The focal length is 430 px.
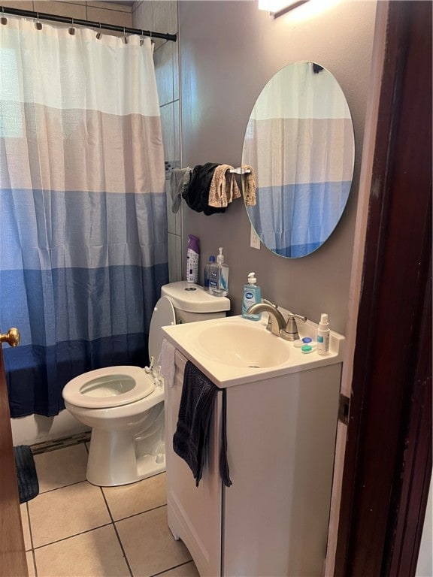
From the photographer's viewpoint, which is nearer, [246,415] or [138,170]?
[246,415]

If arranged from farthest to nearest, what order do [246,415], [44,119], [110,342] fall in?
[110,342], [44,119], [246,415]

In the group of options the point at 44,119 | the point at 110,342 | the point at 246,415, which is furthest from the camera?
the point at 110,342

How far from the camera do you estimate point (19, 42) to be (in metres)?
1.92

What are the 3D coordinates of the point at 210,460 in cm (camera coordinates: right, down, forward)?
(-2, 53, 133)

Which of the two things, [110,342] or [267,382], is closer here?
[267,382]

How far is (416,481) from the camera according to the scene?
27.4 inches

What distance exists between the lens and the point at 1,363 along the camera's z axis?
3.49 ft

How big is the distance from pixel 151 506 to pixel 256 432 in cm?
93

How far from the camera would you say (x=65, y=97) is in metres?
2.05

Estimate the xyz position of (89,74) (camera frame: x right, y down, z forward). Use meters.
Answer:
(-0.61, -1.04, 2.07)

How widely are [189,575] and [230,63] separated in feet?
6.74

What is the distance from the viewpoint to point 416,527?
73cm

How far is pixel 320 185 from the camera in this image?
4.71 ft

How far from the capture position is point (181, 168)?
7.58 ft

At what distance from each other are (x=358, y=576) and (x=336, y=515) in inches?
4.2

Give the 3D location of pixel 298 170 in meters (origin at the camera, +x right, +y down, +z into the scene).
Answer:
(0.29, -0.42, 1.52)

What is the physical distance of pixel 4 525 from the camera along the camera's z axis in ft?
3.06

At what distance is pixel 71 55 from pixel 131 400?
5.40 feet

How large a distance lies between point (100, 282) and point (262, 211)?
103cm

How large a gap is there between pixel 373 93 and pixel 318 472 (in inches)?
47.7

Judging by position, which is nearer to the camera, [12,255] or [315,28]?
[315,28]

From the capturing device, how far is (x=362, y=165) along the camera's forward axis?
0.70m
